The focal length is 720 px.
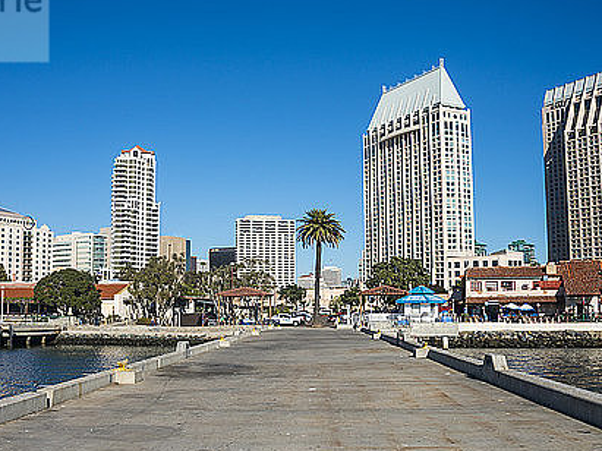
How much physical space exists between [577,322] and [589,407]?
66513 millimetres

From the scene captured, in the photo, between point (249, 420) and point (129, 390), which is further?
point (129, 390)

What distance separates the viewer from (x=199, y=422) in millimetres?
14244

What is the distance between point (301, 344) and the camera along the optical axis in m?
46.3

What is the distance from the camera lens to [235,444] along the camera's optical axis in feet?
38.8

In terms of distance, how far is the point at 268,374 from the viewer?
25.7 metres

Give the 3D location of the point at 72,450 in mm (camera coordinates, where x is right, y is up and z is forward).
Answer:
(-3617, -3563, 11139)

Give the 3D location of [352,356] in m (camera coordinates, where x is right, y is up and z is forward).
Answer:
(2.44, -6.28, 34.38)

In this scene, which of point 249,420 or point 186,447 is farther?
point 249,420

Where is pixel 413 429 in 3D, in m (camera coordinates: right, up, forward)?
(2.10, -3.81, 13.40)

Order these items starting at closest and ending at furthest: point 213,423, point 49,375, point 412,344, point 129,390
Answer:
point 213,423
point 129,390
point 412,344
point 49,375

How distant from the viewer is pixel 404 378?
2358cm

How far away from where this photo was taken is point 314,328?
78.5 meters

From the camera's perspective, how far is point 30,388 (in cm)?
3979

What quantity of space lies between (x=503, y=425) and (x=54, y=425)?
861 cm

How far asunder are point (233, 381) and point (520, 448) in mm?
12977

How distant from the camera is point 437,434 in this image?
12.9m

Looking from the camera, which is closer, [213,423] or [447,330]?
[213,423]

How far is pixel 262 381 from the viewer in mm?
23010

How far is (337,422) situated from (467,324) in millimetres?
62854

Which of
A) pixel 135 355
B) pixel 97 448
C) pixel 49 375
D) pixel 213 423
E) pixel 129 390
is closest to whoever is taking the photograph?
pixel 97 448

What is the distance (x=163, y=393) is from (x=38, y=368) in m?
38.3

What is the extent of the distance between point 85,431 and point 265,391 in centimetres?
775
